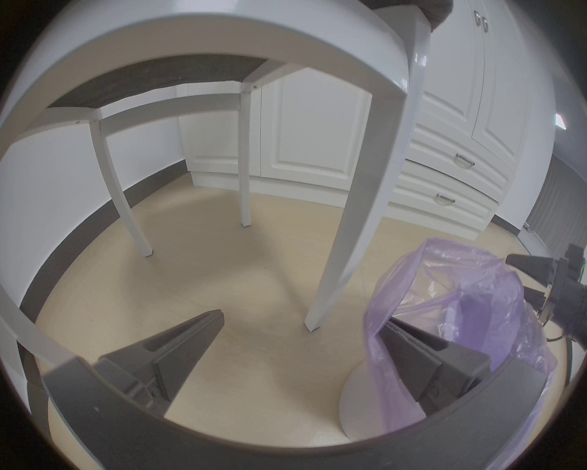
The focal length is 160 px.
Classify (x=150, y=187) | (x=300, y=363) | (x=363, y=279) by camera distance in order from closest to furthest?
(x=300, y=363)
(x=363, y=279)
(x=150, y=187)

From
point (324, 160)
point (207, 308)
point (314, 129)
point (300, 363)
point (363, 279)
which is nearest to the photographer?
point (300, 363)

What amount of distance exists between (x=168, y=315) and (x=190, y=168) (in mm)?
674

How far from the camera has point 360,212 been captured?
11.4cm

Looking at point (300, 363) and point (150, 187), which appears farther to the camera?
point (150, 187)

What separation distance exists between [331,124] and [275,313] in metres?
0.576

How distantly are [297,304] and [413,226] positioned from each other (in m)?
0.643

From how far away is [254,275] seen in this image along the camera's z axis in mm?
369

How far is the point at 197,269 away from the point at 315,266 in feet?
1.010

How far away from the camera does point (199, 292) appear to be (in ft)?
1.038

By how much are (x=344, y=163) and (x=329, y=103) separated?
21.5 cm

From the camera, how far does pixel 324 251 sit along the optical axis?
0.453 m

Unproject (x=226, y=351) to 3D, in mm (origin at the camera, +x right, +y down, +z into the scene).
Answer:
(-122, 209, 233)

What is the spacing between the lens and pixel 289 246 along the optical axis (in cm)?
45.9

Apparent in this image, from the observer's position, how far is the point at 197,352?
6.3 centimetres

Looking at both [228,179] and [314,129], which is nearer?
[314,129]

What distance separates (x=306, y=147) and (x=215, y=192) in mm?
461

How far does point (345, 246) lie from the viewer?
0.138 metres

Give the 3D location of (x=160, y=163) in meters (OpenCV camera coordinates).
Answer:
(-0.725, -0.396, 0.660)

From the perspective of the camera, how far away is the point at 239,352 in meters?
0.235

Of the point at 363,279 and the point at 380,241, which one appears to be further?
the point at 380,241

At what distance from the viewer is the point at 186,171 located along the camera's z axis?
2.800 feet

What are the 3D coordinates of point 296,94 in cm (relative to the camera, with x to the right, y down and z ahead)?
(0.9, -46.3, 41.0)
